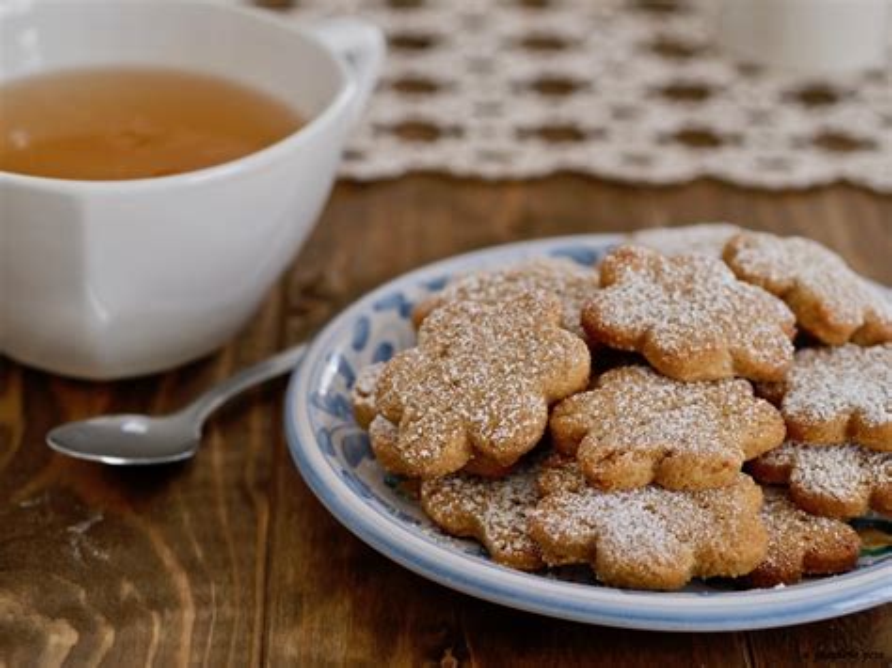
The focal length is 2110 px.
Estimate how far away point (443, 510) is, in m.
0.556
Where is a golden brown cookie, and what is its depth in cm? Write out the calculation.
Location: (665, 429)
Endpoints: (550, 429), (783, 429)
Size in the image = 783 − 550 = 233 px
True size ≈ 6.1 cm
Distance from the camera = focal length × true size ÷ size in the image = 2110 × 6.1 ÷ 233 = 55.2 cm
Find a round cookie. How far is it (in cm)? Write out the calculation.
Location: (652, 531)
Endpoints: (529, 527), (766, 535)
Size in the image = √((766 − 529)² + (535 − 527)²) = 237 px
True size ≈ 6.0 cm
Distance from the camera = focal length × true size ÷ size in the image = 2110 × 6.0 ÷ 237 = 53.4 cm
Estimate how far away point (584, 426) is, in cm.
55.1
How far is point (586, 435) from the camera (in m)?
0.550
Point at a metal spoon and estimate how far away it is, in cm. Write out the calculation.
Location: (162, 428)
Endpoints: (64, 454), (305, 350)
Size in the image = √((305 − 64)² + (454 − 350)²) = 262 px
True size ≈ 7.7 cm
Distance from the camera = focal length × true size ÷ size in the image = 2110 × 7.7 ÷ 262 = 62.0 cm
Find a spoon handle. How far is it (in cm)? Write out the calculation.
Location: (245, 382)
Endpoints: (181, 413), (305, 347)
Size in the image = √((305 − 181)² + (413 − 347)²) = 140 px
True size ≈ 4.3 cm
Distance from the camera = focal length × true size ÷ size in the image = 2110 × 4.3 ÷ 140 = 64.8 cm
